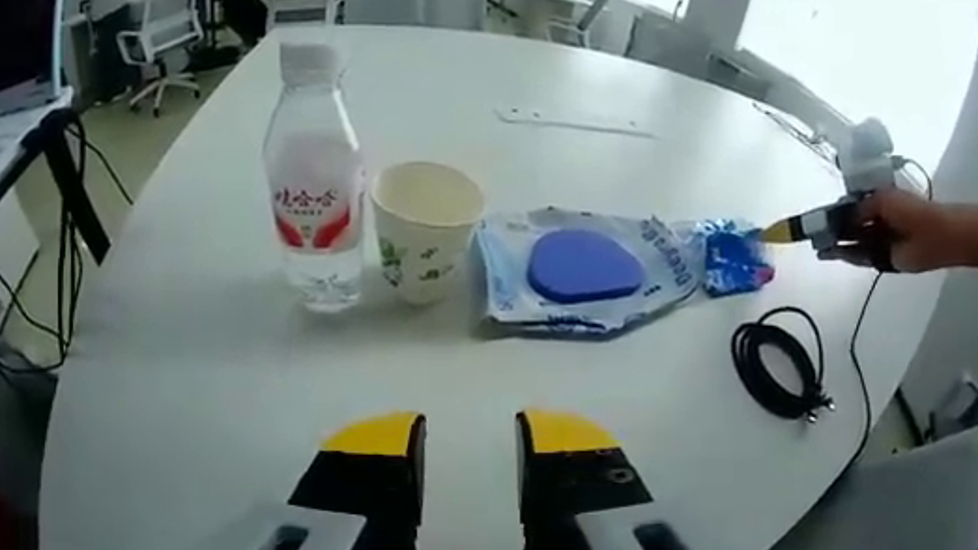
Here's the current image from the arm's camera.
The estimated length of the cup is 90 mm.
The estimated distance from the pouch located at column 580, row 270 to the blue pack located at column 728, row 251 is 194 mm.
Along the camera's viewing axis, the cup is 223 mm out.
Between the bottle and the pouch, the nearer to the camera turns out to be the bottle.
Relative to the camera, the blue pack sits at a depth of 363 mm.
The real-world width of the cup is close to 59 mm.
